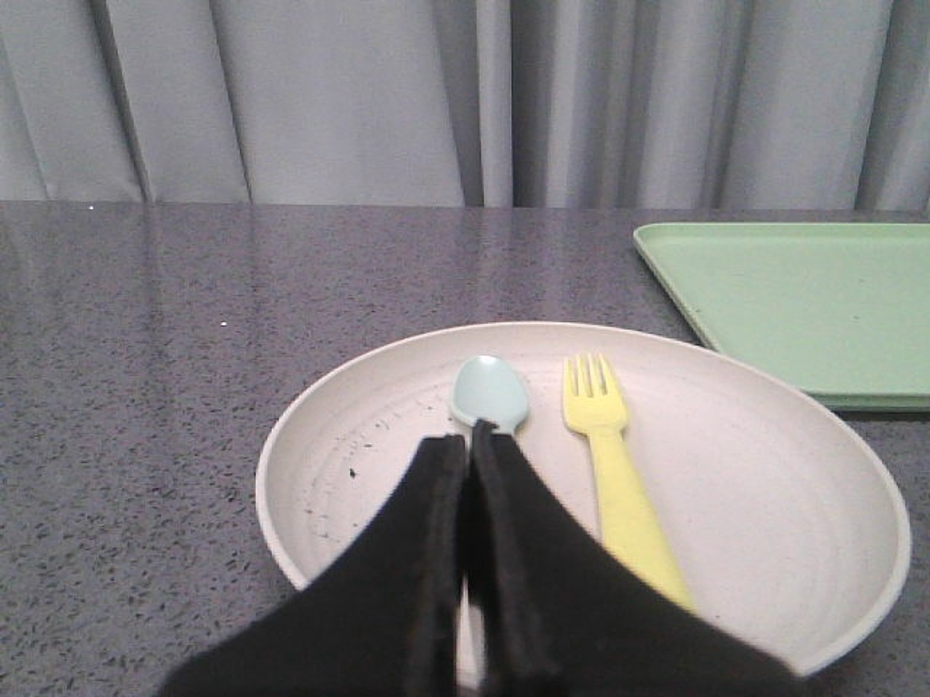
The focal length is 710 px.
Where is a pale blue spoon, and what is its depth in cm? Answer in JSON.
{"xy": [488, 391], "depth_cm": 30.5}
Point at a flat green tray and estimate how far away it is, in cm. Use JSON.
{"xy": [814, 305], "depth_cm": 42.1}
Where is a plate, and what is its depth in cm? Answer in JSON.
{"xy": [756, 492], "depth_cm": 25.5}
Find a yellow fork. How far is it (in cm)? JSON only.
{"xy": [618, 488], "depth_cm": 24.5}
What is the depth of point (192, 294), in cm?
44.3
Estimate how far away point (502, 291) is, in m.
0.452
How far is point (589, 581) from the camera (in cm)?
7.3
